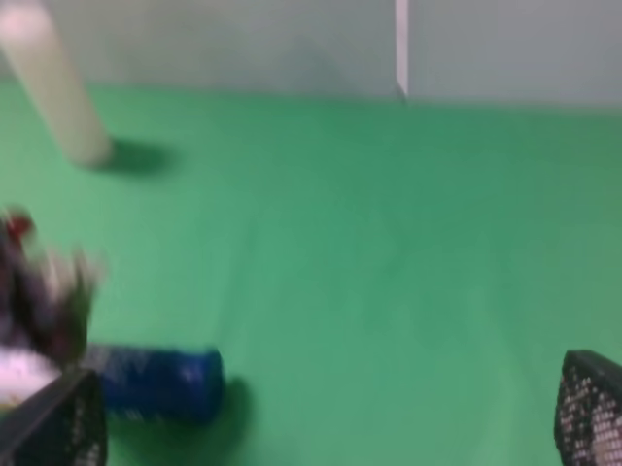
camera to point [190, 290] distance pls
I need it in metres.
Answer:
I'd say 0.492 m.
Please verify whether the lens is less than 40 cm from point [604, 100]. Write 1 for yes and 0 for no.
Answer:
0
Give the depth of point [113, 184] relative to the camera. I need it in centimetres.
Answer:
Maybe 58.0 cm.
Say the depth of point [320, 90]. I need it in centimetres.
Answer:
Maybe 67.4 cm.
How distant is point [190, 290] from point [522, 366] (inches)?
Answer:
It comes to 10.4 in.
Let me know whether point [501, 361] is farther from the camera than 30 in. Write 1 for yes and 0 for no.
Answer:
0
